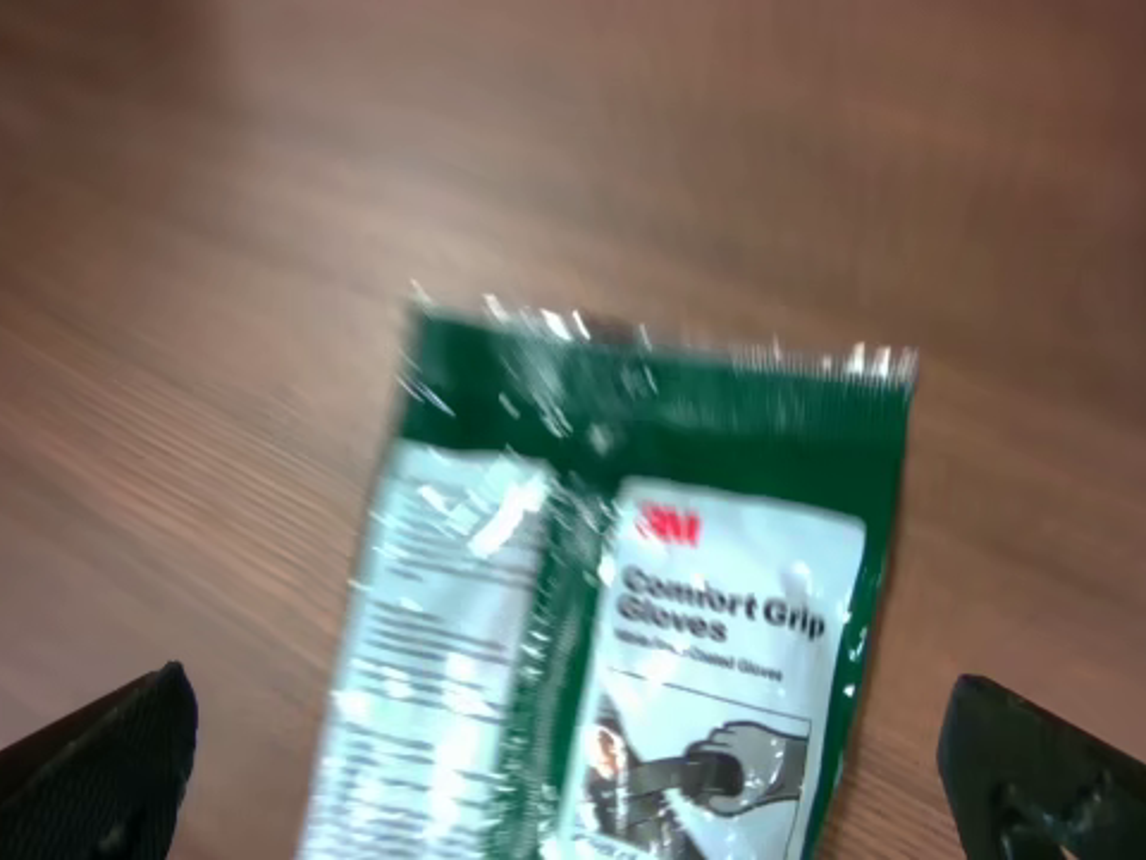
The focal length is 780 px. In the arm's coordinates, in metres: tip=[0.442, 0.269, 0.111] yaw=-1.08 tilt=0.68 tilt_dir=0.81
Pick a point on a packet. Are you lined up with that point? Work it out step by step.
Packet: at (626, 553)
Where the gripper would land if lowered straight down: (669, 653)
Offset right in the image ≈ -0.011 m
Offset up in the image ≈ 0.024 m
Image right, in the arm's axes = (cos(yaw), sin(yaw)) = (cos(-1.08), sin(-1.08)) = (0.471, -0.882)
Image up, in the arm's axes = (-sin(yaw), cos(yaw)) = (0.882, 0.471)
Move = offset right · image right + offset up · image up = -0.011 · (0.471, -0.882) + 0.024 · (0.882, 0.471) = (0.016, 0.021) m
Goal = tip + move = (0.442, 0.269) + (0.016, 0.021) = (0.458, 0.290) m
Length of the move = √(0.016² + 0.021²) = 0.026 m
Lined up (within 0.02 m)? 0.026 ≥ 0.02, so no
